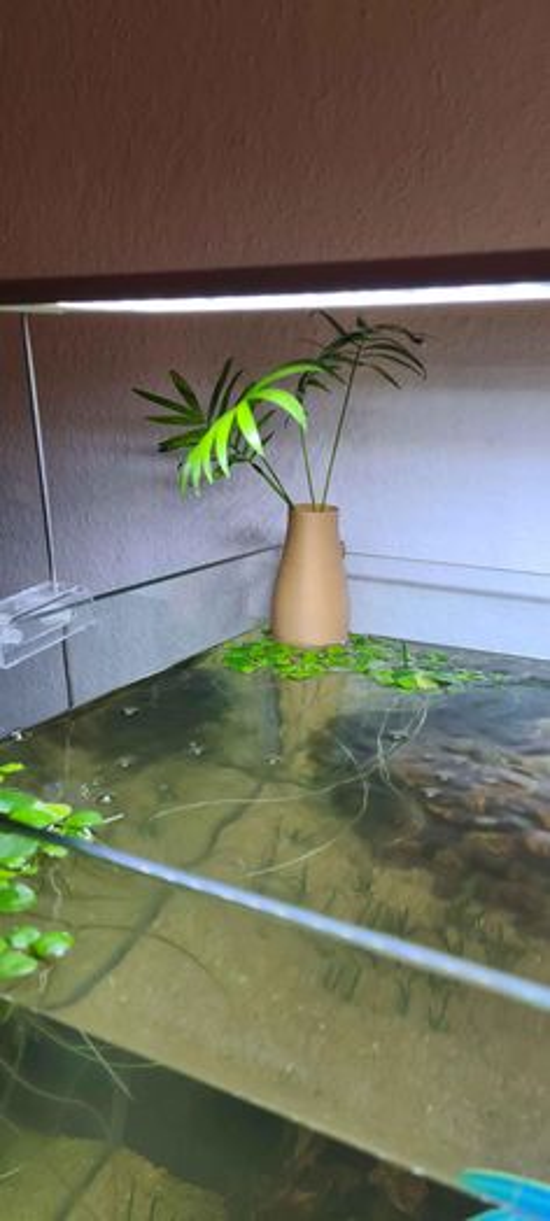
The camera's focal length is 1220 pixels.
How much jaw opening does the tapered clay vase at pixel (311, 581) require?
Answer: 61 millimeters
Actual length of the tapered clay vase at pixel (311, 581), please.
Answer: 120 millimeters
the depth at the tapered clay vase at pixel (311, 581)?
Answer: 1059 millimeters
